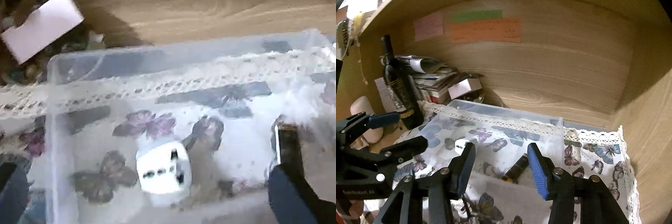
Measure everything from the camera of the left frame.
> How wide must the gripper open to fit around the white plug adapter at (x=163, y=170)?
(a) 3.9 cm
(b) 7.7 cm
a
